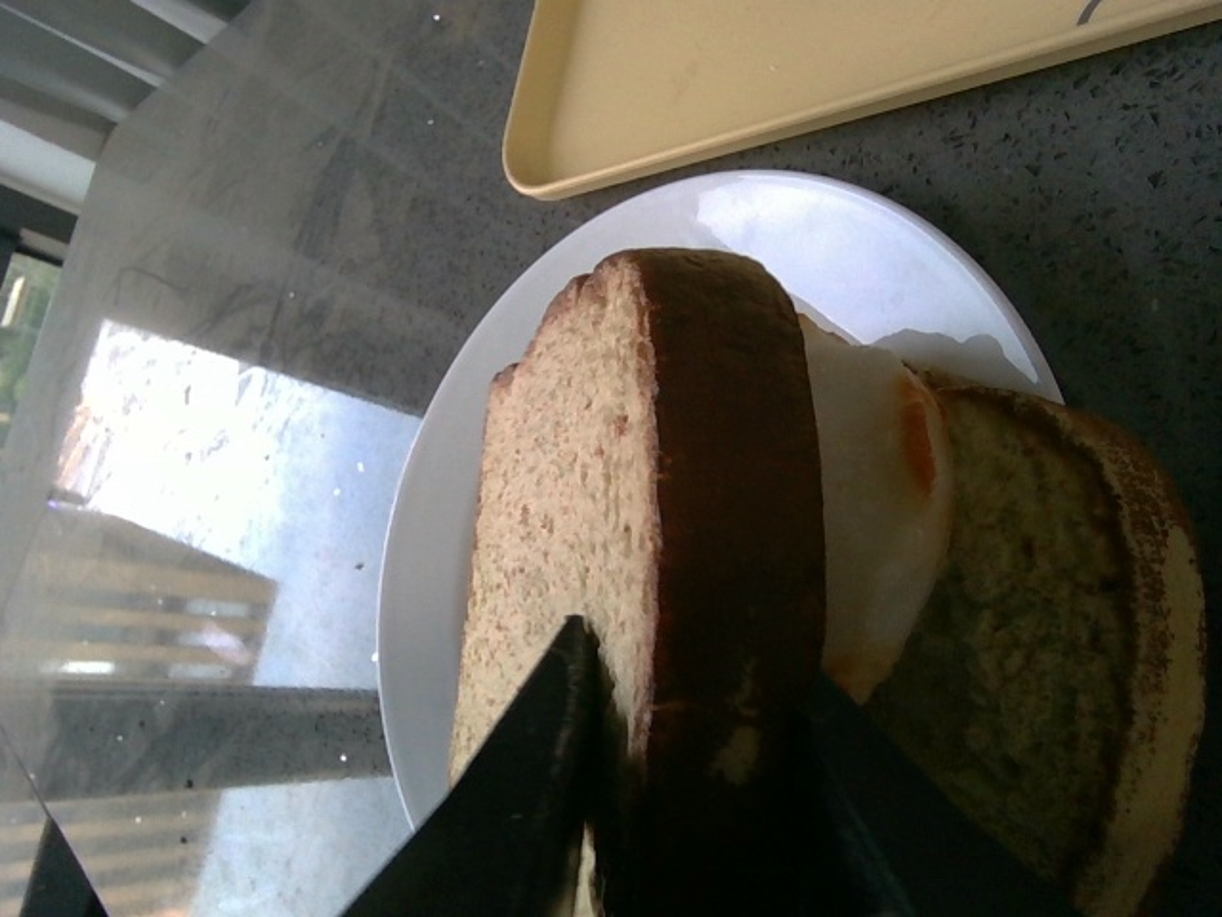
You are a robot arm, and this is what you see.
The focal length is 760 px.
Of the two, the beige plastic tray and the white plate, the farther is the beige plastic tray.
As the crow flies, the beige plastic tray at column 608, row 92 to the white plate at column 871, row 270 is 165 millimetres.
